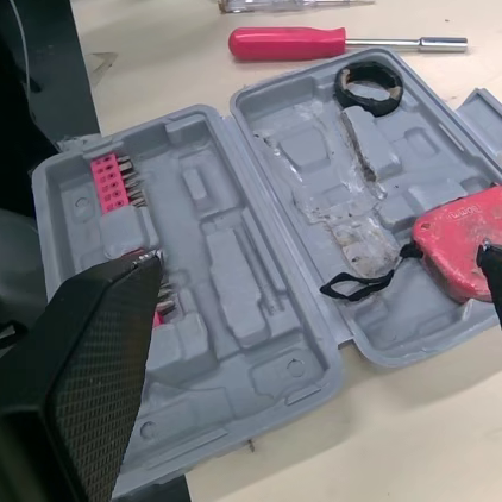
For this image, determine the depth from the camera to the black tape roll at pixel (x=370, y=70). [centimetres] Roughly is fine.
32
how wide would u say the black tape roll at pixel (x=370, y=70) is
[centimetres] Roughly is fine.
4
